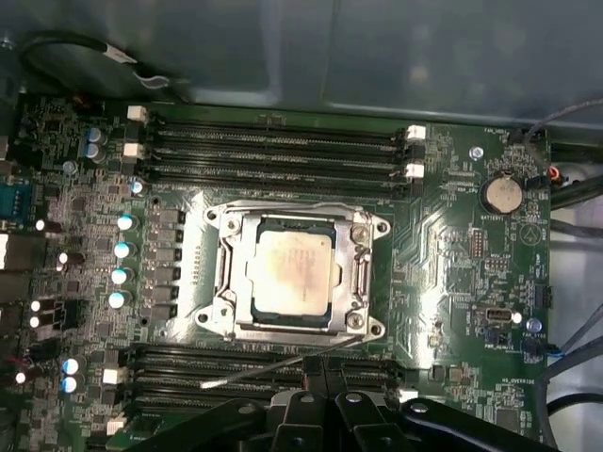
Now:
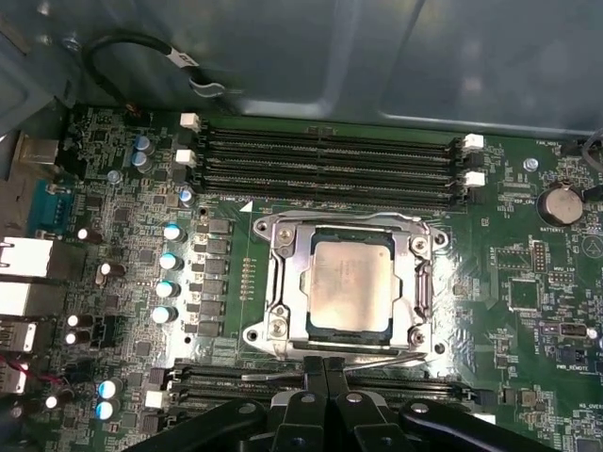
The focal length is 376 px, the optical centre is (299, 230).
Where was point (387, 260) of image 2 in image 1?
[328, 248]
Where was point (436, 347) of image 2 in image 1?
[373, 328]
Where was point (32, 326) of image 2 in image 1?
[0, 310]
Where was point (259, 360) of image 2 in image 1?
[209, 339]
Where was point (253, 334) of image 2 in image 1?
[204, 317]
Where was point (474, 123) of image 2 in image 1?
[422, 112]
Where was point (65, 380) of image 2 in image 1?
[30, 360]
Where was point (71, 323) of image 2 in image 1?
[33, 308]
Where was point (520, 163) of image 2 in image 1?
[466, 151]
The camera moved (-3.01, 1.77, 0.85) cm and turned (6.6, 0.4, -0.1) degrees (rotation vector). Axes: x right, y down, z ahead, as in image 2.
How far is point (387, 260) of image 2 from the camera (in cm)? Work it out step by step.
Match in image 1: (328, 248)
Lens distortion: small
With the camera's turn undone = (328, 248) rotated by (-6.6, -0.4, 0.1) degrees = (326, 292)
Disparity in x = 326 - 387 = -61 px
Pixels from centre = 326 - 299 = 27 px
Depth = (focal length × move right - pixels from centre × move ahead) / disparity = (376 × (-3.01) - 27 × 0.85) / (-61) = (-1131.76 - 22.95) / (-61) = -1154.71 / (-61) = 18.9 cm
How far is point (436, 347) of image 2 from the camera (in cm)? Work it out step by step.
Match in image 1: (373, 328)
Lens distortion: small
With the camera's turn undone = (373, 328) rotated by (-6.6, -0.4, 0.1) degrees = (373, 376)
Disparity in x = 373 - 436 = -63 px
Pixels from centre = 373 - 299 = 74 px
Depth = (focal length × move right - pixels from centre × move ahead) / disparity = (376 × (-3.01) - 74 × 0.85) / (-63) = (-1131.76 - 62.9) / (-63) = -1194.66 / (-63) = 19.0 cm
